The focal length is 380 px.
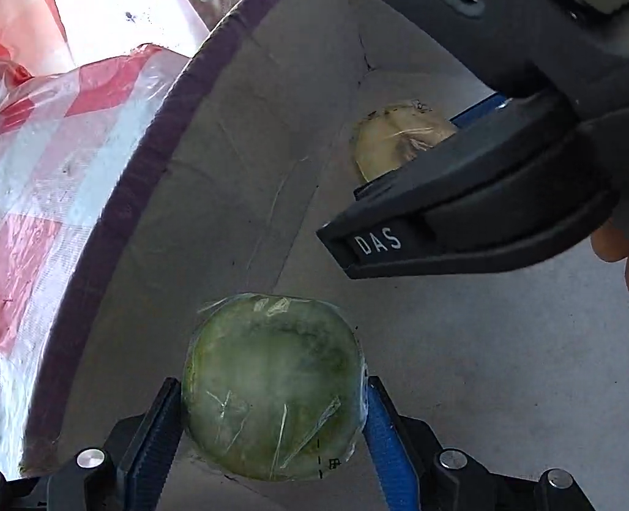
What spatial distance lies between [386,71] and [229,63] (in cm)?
15.4

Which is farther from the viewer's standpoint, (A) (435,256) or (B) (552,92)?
(A) (435,256)

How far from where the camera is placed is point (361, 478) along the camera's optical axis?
0.498 ft

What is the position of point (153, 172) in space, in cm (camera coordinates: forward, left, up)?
(11.7, 5.3, 2.9)

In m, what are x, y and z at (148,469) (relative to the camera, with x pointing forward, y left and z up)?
(0.071, 0.038, -0.049)

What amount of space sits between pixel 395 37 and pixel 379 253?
0.202 meters

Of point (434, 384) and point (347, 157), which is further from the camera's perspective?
point (347, 157)

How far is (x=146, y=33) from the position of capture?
32.13 inches

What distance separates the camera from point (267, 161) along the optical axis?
7.03 inches

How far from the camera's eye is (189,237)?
13.8 centimetres

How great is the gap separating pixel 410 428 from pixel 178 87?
0.438ft

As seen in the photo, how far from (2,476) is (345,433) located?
0.300 feet

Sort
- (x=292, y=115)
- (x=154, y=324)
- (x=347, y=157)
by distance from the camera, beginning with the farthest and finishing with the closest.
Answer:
(x=347, y=157) > (x=292, y=115) > (x=154, y=324)

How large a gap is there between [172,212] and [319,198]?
109mm

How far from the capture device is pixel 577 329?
0.504 feet

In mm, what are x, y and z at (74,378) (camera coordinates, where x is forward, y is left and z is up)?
(94, 73, -37)

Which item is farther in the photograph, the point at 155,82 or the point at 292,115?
the point at 292,115

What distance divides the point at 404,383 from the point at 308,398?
82mm

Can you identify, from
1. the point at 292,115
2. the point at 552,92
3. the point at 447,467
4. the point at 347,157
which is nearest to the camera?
the point at 552,92

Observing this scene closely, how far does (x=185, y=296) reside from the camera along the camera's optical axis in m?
0.141

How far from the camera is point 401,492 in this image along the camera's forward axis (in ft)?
0.228

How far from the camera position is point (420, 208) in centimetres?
7.1

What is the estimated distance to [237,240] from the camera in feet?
0.549
